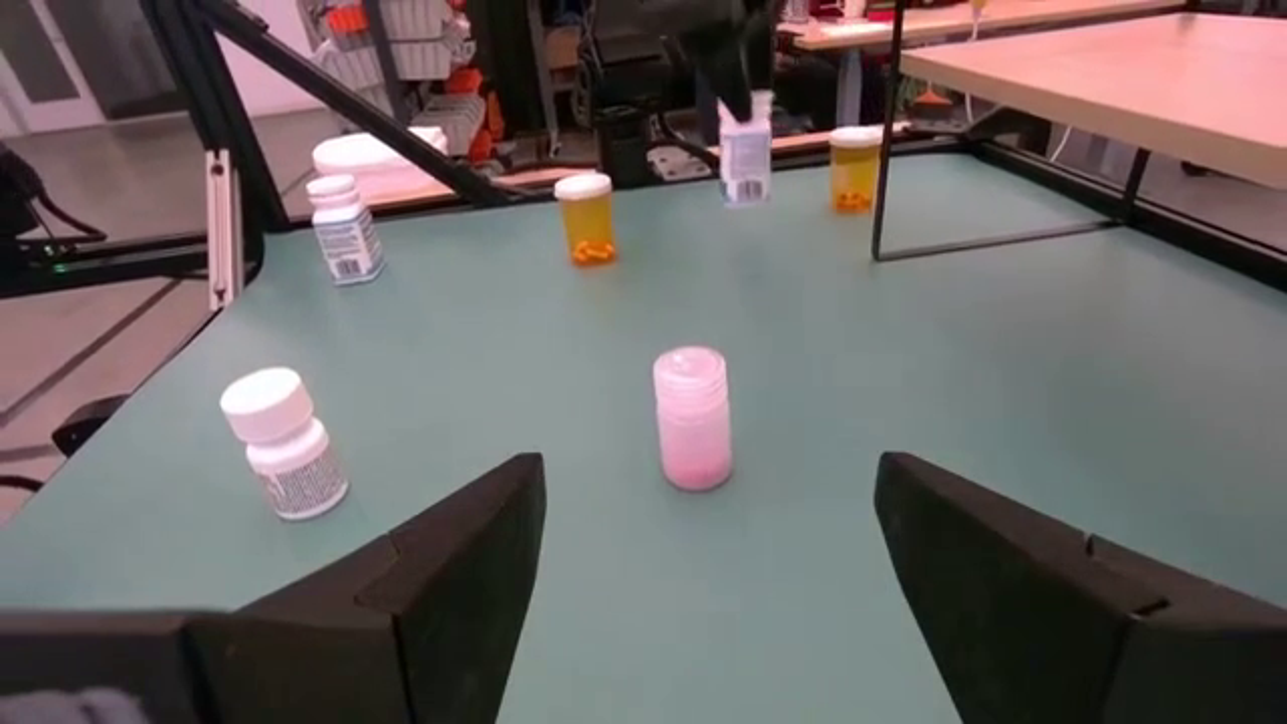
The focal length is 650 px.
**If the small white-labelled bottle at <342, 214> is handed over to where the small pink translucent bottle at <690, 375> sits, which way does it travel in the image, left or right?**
right

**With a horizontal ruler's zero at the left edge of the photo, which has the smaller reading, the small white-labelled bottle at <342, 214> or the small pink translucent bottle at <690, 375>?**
the small white-labelled bottle

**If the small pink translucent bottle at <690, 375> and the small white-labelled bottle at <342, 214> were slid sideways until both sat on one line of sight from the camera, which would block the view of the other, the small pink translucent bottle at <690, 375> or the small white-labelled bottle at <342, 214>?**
the small pink translucent bottle

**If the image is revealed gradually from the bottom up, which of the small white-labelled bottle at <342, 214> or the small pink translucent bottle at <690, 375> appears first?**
the small pink translucent bottle

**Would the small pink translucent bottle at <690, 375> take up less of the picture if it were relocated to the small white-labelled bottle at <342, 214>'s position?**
yes

